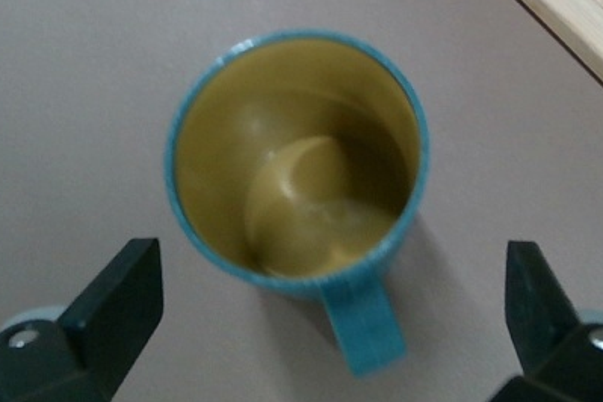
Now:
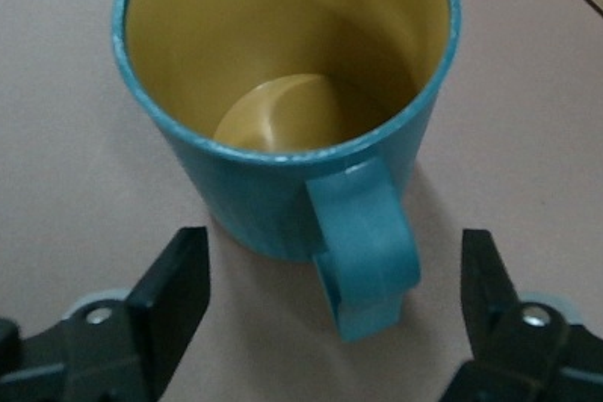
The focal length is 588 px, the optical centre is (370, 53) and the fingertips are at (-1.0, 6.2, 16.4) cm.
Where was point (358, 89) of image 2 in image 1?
[363, 147]
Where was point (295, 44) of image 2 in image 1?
[306, 117]
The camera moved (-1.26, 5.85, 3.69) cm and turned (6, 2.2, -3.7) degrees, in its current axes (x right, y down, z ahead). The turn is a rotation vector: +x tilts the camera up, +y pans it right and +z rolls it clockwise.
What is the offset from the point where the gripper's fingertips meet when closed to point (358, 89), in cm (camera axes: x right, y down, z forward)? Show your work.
Match in image 1: (363, 147)
Lens distortion: small
Without the rotation = (363, 147) rotated by (-6, -2.2, 3.7) degrees = (332, 210)
Parallax in y = 210 - 89 = 121 px
Pixels from centre = 210 - 53 = 157 px
Depth = (focal length * move down - pixels from centre * move ahead) / parallax = (588 * 5.85 - 157 * 3.69) / 121 = (3439.8 - 579.33) / 121 = 2860.47 / 121 = 23.6 cm
Right of the camera = (x - centre x) * depth / focal length = (358 - 370) * 23.6 / 588 = -0.5 cm
Down from the camera = (y - centre y) * depth / focal length = (89 - 53) * 23.6 / 588 = 1.4 cm
Offset = (right, down, depth) - fingertips = (-0.5, 1.4, 23.6) - (-1.0, 6.2, 16.4) = (0.5, -4.8, 7.2) cm
Between the fingers? no
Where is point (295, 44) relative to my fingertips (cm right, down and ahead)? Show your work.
Match in image 1: (306, 117)
Lens distortion: small
Without the rotation = (306, 117) rotated by (-6, -2.2, 3.7) degrees = (276, 176)
Parallax in y = 176 - 44 = 132 px
Pixels from centre = 176 - 53 = 123 px
Depth = (focal length * move down - pixels from centre * move ahead) / parallax = (588 * 5.85 - 123 * 3.69) / 132 = (3439.8 - 453.87) / 132 = 2985.93 / 132 = 22.6 cm
Right of the camera = (x - centre x) * depth / focal length = (295 - 370) * 22.6 / 588 = -2.9 cm
Down from the camera = (y - centre y) * depth / focal length = (44 - 53) * 22.6 / 588 = -0.3 cm
Offset = (right, down, depth) - fingertips = (-2.9, -0.3, 22.6) - (-1.0, 6.2, 16.4) = (-1.9, -6.5, 6.2) cm
Between the fingers? no
